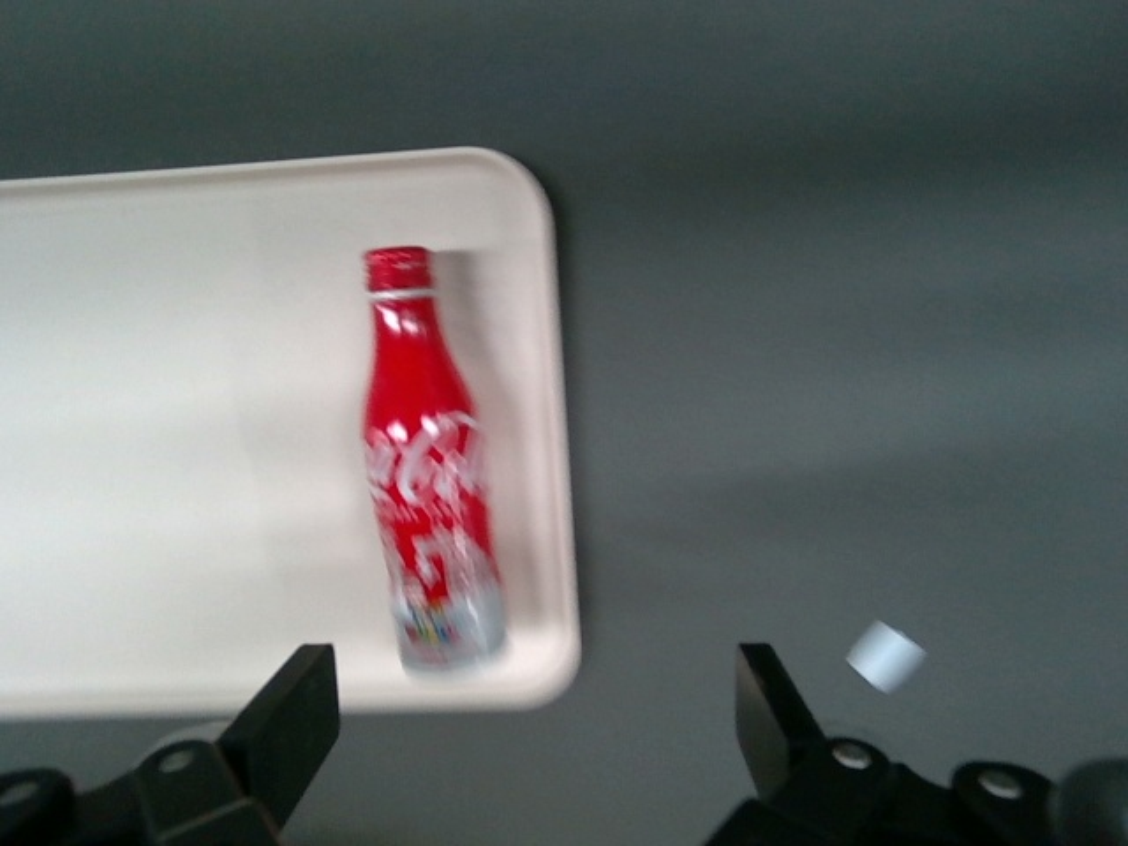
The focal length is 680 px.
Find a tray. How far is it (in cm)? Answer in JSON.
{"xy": [189, 538], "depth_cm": 33.9}
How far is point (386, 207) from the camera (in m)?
0.306
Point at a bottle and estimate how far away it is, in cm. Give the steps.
Pixel: (425, 453)
Endpoints: (397, 247), (451, 666)
Size in the image = √((451 − 397)² + (666 − 247)²) = 422 px
Actual size ≈ 19.6 cm
Depth = focal length × actual size ÷ size in the image = 680 × 19.6 ÷ 422 = 31.6 cm
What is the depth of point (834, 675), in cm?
34.6
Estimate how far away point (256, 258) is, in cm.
31.1
